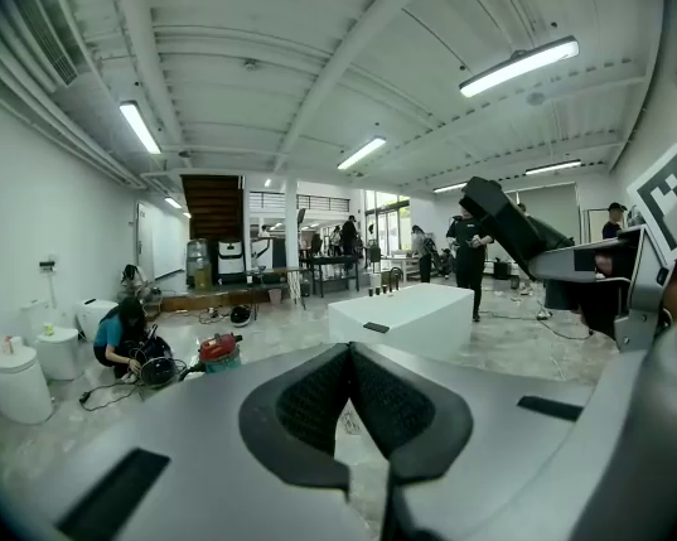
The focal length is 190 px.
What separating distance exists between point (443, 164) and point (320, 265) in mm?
3518

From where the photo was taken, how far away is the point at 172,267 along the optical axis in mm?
4737

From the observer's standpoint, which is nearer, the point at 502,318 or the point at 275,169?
the point at 502,318

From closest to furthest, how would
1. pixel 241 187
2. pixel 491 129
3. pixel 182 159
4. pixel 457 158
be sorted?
pixel 491 129 → pixel 182 159 → pixel 457 158 → pixel 241 187

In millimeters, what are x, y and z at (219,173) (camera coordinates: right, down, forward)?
(-2271, -1782, 3026)

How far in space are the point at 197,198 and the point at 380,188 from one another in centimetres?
439.2

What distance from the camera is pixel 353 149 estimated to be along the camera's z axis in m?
2.967

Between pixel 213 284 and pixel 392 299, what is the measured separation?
12.388 ft

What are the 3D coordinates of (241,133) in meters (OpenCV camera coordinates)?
(-1.458, -1.976, 2.224)

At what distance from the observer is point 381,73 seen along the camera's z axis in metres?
1.324

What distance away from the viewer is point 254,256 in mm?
3980

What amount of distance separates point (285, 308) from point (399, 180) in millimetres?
4199

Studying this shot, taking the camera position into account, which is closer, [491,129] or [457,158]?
[491,129]

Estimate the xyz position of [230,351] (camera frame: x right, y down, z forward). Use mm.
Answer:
(-817, 623, 1314)

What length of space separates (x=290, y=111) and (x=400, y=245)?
166.21 inches

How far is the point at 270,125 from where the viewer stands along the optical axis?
2161 millimetres

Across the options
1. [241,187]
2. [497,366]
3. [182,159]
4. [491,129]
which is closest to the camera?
[497,366]

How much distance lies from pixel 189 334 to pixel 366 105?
146.19 inches

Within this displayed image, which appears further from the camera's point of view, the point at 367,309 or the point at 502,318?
the point at 502,318

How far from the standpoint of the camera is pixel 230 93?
4.699ft

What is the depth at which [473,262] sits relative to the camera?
209.1 cm

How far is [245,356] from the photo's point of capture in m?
1.854

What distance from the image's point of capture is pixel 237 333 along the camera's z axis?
2.346 m
